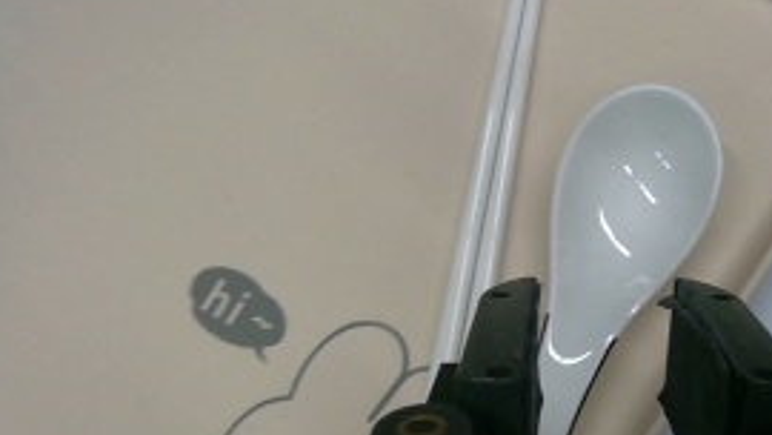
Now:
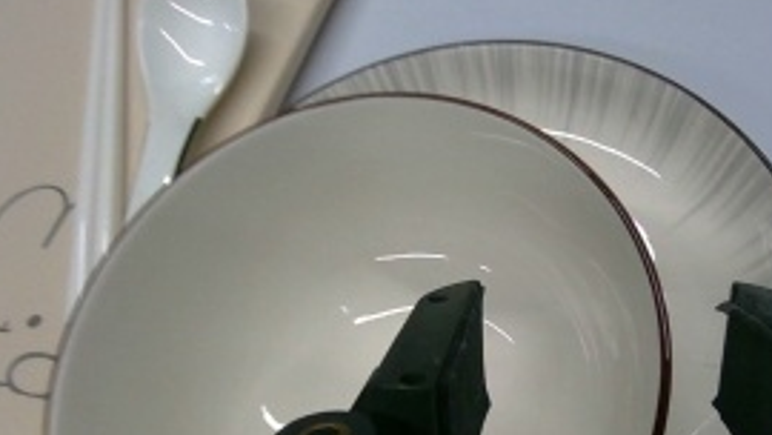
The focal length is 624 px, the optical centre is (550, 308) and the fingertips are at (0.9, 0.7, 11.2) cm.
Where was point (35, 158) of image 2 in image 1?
[374, 295]
